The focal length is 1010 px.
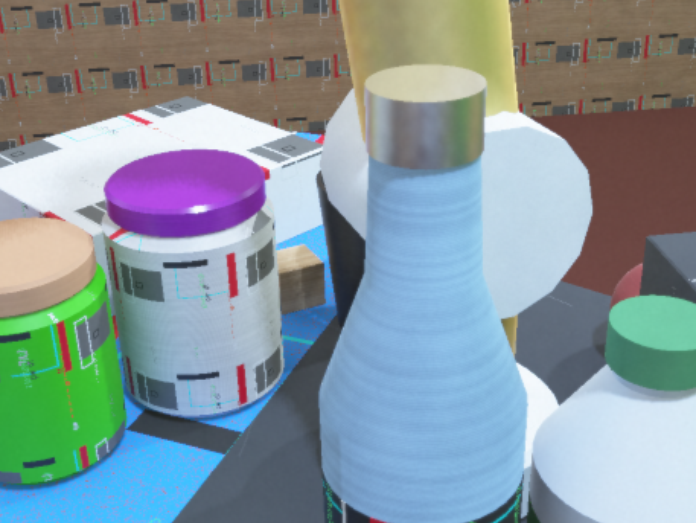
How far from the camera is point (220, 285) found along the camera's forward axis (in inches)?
18.75

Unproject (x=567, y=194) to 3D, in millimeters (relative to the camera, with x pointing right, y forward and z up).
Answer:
(83, 381, 25)

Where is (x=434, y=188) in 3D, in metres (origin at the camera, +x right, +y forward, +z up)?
(0.021, 0.246, 0.018)

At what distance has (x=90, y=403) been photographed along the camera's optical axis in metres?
0.462

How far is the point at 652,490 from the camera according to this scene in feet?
0.917

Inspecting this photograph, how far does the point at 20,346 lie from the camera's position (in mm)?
430

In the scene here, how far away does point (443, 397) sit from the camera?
263 millimetres

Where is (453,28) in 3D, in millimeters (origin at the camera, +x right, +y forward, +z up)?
(36, 348, 81)

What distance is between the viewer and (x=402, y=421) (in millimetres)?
265

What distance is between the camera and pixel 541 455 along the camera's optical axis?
1.002ft

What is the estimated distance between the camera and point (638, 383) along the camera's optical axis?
0.919 ft

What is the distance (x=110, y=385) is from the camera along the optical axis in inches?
18.66
